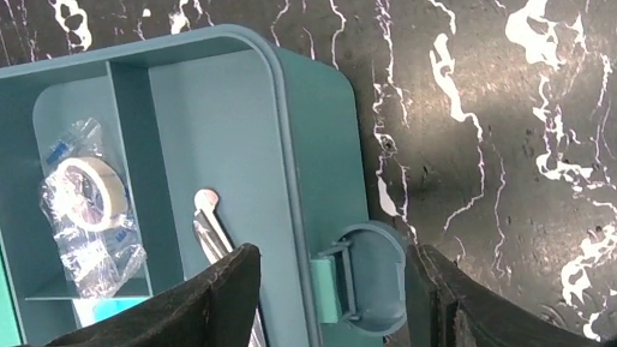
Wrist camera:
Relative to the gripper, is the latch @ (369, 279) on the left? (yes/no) No
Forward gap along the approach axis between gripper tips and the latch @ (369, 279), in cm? ~2.1 cm
